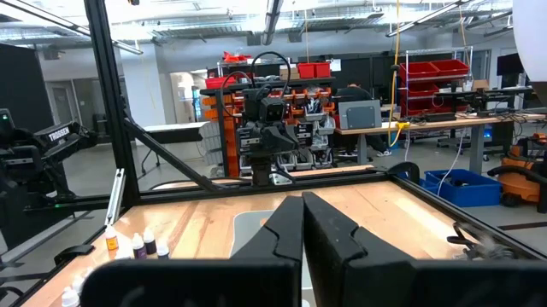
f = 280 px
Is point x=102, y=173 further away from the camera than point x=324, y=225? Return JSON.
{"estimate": true}

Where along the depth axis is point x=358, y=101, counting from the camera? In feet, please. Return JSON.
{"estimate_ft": 7.9}

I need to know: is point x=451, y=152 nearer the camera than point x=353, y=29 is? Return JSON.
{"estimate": true}

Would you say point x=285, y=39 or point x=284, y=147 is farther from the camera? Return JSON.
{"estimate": "point x=285, y=39"}

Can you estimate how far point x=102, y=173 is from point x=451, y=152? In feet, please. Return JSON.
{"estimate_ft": 15.7}

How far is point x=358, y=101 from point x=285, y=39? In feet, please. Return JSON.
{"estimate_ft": 9.5}

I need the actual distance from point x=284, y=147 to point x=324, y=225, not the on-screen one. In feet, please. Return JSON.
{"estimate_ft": 1.6}

